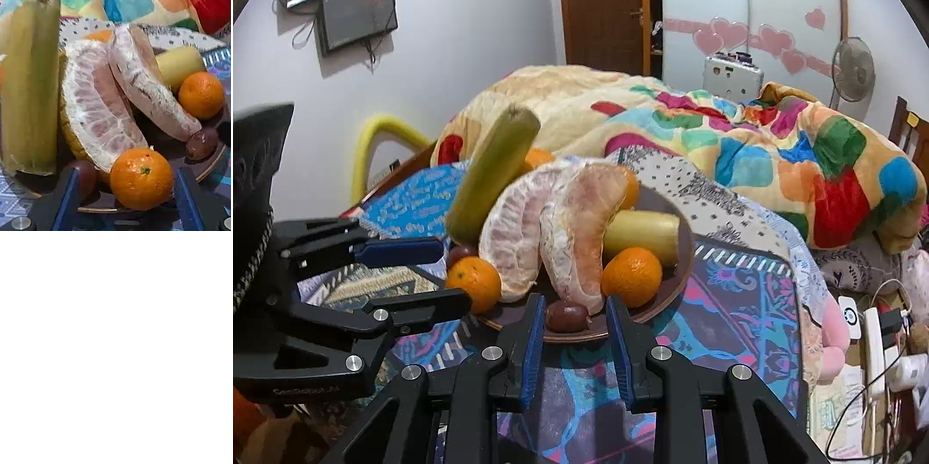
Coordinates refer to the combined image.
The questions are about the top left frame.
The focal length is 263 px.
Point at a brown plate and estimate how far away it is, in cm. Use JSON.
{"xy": [42, 185], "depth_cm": 15.3}
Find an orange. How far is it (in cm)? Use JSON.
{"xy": [200, 95], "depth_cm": 19.3}
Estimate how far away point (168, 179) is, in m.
0.132
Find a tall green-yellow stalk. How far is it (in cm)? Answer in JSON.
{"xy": [30, 88], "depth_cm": 14.2}
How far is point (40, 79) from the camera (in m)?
0.145
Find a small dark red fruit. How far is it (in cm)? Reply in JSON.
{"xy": [200, 141], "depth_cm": 17.0}
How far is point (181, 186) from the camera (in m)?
0.105
